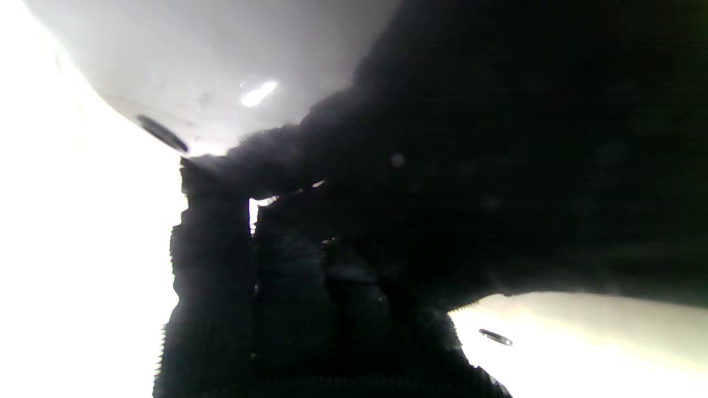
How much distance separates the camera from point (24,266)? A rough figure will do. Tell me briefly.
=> It's roughly 16 centimetres from the lens.
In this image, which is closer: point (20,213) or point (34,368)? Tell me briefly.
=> The nearer one is point (20,213).
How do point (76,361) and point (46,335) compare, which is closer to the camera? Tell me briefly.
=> It looks like point (46,335) is nearer.
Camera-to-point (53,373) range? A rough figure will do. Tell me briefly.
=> 23 centimetres or so.
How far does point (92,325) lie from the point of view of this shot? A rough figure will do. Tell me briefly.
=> About 22 centimetres from the camera.
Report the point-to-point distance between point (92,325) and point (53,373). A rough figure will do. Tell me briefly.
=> It comes to 5 centimetres.
